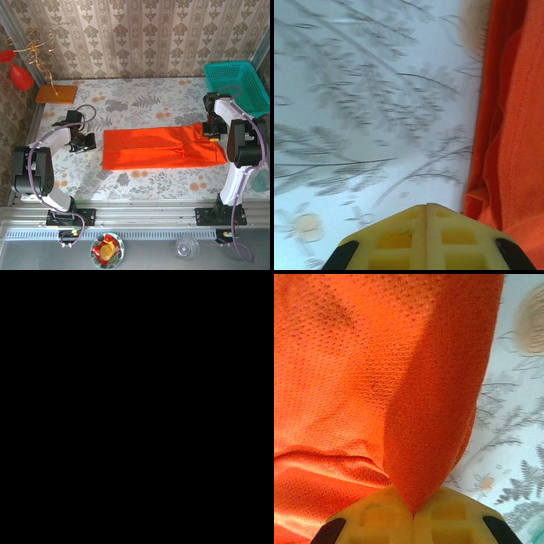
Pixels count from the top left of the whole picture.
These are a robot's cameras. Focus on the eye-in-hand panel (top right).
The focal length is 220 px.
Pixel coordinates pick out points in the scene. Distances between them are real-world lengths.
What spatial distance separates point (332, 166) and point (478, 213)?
0.089m

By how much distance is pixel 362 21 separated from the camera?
0.093 m

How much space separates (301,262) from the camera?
117 mm

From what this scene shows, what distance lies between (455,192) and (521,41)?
0.090m

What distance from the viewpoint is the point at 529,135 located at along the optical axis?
11.9 centimetres

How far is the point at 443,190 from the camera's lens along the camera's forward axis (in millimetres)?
130

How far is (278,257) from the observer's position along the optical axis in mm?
113

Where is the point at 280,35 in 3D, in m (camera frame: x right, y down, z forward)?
(-0.049, -0.038, 0.087)

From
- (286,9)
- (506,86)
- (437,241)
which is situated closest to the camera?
(437,241)

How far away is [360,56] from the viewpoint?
96 mm

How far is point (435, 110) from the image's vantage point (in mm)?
113

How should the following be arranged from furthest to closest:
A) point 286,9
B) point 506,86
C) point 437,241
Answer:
1. point 506,86
2. point 286,9
3. point 437,241

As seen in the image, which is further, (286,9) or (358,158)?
(358,158)

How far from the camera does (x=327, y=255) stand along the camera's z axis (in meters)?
0.121

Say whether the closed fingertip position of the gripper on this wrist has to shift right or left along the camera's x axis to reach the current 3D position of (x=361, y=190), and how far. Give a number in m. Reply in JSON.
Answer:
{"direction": "left", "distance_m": 0.032}

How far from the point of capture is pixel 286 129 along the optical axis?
0.097m

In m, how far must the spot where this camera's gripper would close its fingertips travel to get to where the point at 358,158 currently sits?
0.043

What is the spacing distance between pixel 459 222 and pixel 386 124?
0.057 metres

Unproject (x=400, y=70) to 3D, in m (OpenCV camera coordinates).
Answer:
(-0.004, -0.030, 0.103)

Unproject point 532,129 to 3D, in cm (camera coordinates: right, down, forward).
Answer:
(7.0, -0.3, 12.0)

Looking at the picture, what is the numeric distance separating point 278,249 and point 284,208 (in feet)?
0.079

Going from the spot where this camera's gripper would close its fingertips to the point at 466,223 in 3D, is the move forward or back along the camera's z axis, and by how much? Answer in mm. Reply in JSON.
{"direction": "back", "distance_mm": 22}

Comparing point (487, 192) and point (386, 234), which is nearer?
point (386, 234)

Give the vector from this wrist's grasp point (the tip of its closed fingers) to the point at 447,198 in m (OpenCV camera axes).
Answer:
(0.015, 0.004, 0.039)

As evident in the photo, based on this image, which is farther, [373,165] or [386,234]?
[373,165]

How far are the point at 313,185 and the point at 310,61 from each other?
57mm
